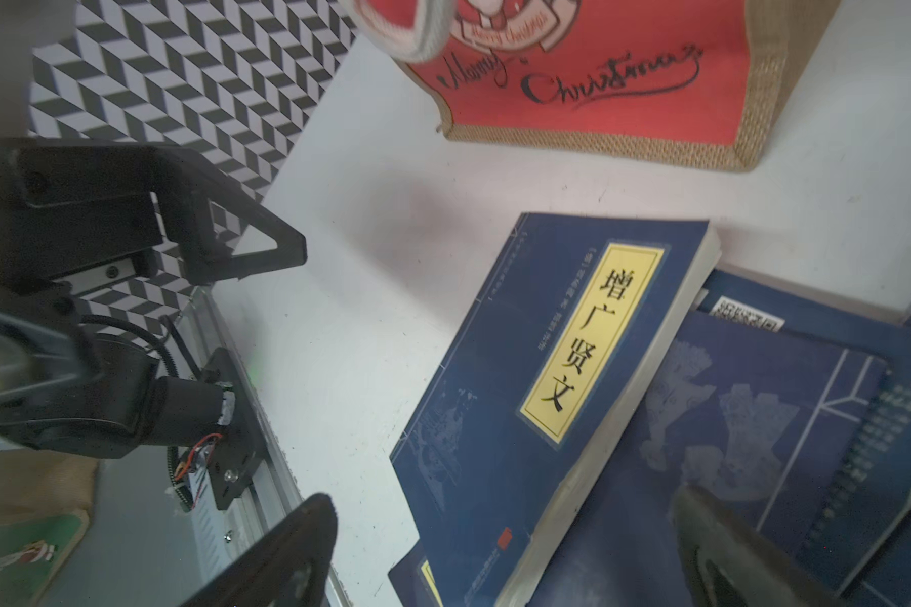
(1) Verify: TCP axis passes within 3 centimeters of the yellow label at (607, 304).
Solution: no
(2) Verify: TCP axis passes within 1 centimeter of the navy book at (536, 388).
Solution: no
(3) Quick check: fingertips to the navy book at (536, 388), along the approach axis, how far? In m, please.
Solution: Approx. 0.068 meters.
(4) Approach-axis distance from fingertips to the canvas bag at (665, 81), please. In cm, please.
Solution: Roughly 14.0 centimeters ahead of the tips.
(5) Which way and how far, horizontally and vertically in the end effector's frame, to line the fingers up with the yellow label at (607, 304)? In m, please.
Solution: The gripper should go 0.058 meters right and 0.023 meters up.
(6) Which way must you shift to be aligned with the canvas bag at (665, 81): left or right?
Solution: Right.
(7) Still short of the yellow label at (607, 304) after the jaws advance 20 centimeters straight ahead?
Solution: no
